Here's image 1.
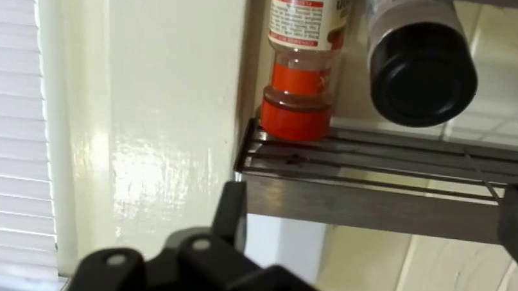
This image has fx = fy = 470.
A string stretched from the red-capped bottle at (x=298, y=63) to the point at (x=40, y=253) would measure 38 cm.
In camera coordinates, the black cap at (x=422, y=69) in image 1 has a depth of 19 cm.
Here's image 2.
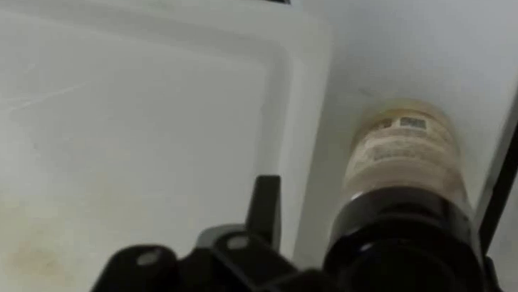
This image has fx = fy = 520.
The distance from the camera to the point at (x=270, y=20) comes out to 19 cm.
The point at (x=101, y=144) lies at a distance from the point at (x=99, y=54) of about 4 cm.
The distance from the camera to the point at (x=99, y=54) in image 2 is 21 cm.
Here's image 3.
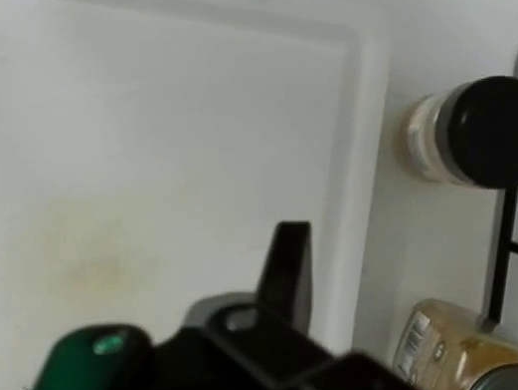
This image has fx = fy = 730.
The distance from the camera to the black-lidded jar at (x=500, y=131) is 28 cm.
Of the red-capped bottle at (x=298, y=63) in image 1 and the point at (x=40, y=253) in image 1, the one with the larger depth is the point at (x=40, y=253) in image 1.
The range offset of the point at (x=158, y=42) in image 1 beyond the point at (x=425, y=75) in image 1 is 10 cm.
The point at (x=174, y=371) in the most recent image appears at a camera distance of 12 cm.
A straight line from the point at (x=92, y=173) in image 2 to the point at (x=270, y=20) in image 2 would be 11 cm long.
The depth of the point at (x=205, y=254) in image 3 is 35 cm.
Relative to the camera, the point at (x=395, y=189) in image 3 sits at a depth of 38 cm.
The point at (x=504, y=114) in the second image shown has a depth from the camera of 21 cm.
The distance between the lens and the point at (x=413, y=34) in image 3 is 37 cm.
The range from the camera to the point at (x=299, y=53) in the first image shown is 26 cm.
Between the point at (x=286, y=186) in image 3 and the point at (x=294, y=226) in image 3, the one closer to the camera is the point at (x=294, y=226) in image 3.
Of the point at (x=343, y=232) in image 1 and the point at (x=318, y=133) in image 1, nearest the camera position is the point at (x=318, y=133) in image 1.
